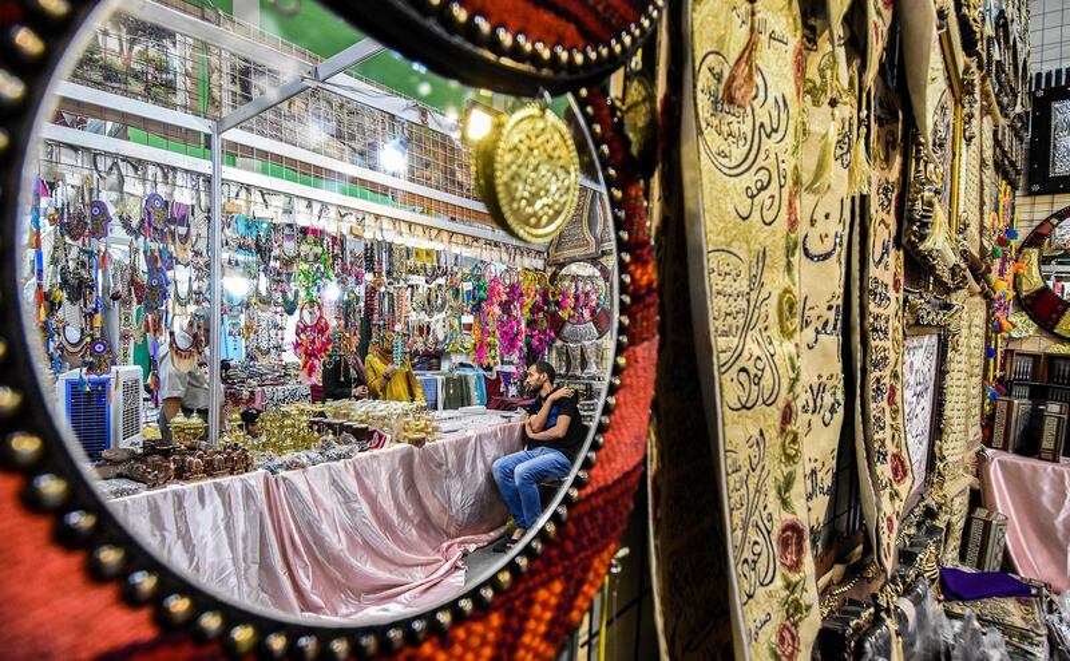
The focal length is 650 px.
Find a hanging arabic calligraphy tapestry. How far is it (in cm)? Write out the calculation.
Pixel: (823, 266)
Opposite edges: (815, 543), (827, 26)
Apparent size = √((827 - 815)² + (543 - 26)²) = 517 px
Actual size ≈ 90.0 cm
Distance = focal length · actual size / apparent size = 650 · 90.0 / 517 = 113.2 cm
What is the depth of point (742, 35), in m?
0.808
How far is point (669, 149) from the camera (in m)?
0.810
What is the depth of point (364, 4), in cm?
48.6
